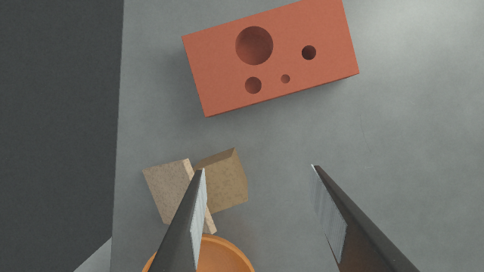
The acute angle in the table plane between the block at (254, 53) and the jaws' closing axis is 14 deg.
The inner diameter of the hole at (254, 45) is 4 centimeters.
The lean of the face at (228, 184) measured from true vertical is 90 deg.
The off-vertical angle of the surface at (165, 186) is 42 deg.
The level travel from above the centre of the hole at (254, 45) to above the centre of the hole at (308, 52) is 6 centimeters.
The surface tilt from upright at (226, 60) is 90 deg.
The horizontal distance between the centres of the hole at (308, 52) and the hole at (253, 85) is 6 centimeters.
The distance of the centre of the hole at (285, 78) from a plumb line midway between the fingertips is 8 centimeters.
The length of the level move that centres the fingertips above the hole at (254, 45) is 10 centimeters.
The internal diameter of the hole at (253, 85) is 2 centimeters.
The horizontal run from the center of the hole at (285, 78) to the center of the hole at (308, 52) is 4 centimeters.
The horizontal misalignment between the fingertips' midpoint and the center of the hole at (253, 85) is 6 centimeters.
